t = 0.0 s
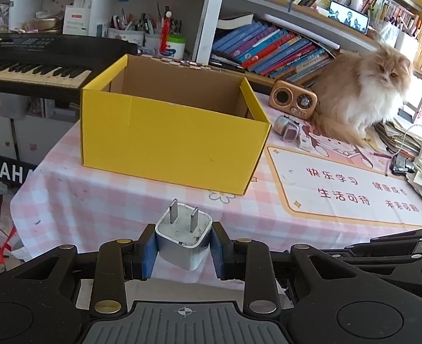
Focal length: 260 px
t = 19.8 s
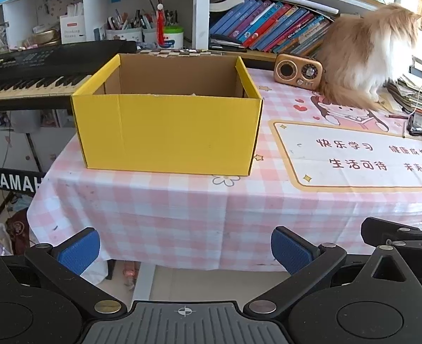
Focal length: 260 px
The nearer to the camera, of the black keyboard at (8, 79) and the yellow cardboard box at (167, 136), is the yellow cardboard box.
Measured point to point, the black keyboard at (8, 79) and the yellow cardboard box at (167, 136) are 72.4 centimeters apart.
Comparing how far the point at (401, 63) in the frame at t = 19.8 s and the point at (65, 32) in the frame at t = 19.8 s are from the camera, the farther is the point at (65, 32) in the frame at t = 19.8 s.
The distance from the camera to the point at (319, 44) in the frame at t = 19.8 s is 83.4 centimeters.
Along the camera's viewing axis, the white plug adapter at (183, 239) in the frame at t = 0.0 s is 13.3 centimeters out.
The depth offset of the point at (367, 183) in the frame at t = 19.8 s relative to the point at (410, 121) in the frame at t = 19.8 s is -23.7 centimeters.
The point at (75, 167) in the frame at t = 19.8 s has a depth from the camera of 36.3 centimeters.
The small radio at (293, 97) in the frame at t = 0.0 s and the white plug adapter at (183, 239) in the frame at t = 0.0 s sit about 69.3 centimeters from each other.
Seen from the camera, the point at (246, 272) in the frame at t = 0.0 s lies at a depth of 8.0 centimeters.
